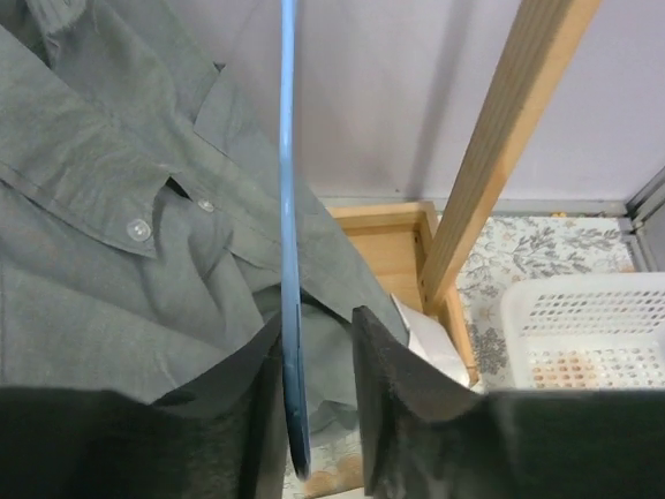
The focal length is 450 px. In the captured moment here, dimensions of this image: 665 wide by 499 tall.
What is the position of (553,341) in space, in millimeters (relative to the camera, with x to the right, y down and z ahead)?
(265, 111, 539)

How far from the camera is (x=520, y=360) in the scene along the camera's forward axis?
1.420 feet

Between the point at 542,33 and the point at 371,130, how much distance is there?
0.311m

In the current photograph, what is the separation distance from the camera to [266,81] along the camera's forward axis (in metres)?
0.486

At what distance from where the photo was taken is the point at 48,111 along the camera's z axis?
0.545 ft

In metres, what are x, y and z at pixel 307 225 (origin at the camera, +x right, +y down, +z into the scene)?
(-0.021, -0.020, 0.373)

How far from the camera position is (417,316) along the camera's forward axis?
0.474 m

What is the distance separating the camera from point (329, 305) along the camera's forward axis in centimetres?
38.0

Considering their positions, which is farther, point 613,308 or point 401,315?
point 613,308

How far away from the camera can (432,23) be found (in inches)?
17.05

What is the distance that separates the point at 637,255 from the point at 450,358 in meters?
0.369

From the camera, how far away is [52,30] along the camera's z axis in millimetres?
219

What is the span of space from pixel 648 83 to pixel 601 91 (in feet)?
0.157

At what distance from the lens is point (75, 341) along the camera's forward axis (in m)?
0.162

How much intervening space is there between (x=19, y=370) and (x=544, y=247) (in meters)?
0.618

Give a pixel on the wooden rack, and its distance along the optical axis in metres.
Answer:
(507, 127), 0.291 metres

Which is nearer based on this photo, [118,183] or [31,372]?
[31,372]

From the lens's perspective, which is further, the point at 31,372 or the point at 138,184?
the point at 138,184
